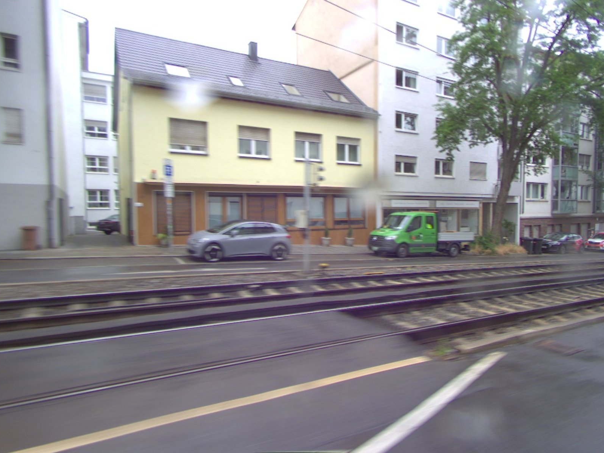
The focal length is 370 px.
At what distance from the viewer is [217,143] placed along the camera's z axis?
60.5ft

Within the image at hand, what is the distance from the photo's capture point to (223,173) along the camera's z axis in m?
18.7

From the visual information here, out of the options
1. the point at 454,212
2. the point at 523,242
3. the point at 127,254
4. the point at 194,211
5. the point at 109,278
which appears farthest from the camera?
the point at 454,212

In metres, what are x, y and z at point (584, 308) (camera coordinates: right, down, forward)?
(5.68, 1.58, 7.50)

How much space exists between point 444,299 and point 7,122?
54.8 ft

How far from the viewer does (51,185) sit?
15.0m

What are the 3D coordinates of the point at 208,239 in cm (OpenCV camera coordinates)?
(-349, 49, 1390)

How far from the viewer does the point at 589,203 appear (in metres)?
37.4

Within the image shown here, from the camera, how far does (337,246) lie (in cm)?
2007

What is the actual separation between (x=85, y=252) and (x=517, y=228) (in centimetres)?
3177

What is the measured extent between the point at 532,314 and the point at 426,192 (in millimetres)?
19500

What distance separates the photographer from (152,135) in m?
16.9

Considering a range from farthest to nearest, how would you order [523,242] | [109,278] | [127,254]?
[523,242] → [127,254] → [109,278]

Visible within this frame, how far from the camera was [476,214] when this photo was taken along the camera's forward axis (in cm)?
2868

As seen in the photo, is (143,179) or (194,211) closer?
(143,179)

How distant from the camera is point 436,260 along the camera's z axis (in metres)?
15.9

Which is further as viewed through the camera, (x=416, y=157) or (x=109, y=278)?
(x=416, y=157)

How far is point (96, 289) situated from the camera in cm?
715

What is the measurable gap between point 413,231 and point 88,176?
105 feet

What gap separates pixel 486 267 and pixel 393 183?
1097cm

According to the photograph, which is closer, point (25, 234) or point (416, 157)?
point (25, 234)

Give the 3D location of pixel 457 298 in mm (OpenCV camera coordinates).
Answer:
(3345, 1489, 8004)

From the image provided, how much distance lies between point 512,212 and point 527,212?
1.85 metres
